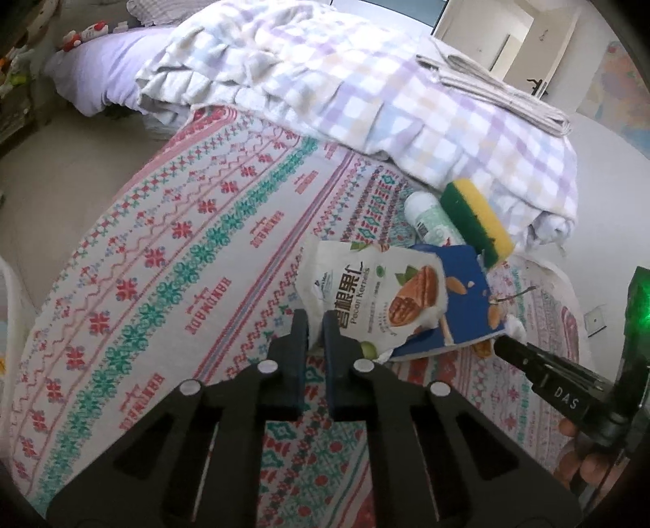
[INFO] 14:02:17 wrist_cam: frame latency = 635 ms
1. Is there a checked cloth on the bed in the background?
Yes
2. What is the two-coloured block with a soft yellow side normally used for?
Scrubbing and washing dishes
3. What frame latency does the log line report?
635 ms
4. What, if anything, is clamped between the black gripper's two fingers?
Nothing is clamped between them
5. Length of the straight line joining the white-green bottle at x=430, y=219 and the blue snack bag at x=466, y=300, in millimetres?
Roughly 87 mm
